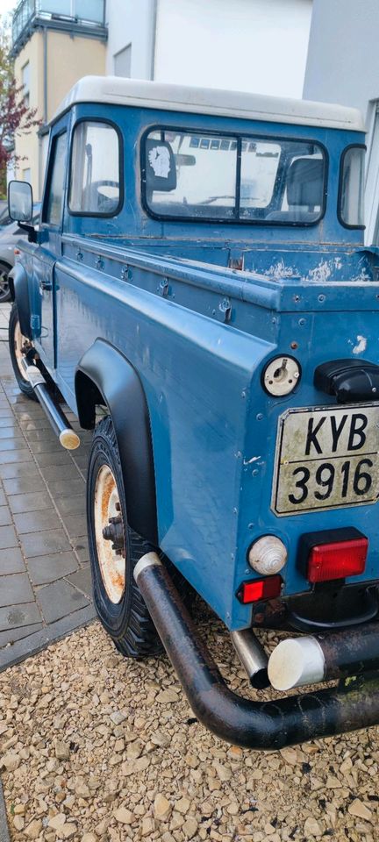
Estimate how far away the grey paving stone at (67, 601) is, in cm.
306.6
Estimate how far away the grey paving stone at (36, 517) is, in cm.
382.4
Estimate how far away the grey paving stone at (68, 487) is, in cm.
431.2
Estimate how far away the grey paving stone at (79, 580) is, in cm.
323.8
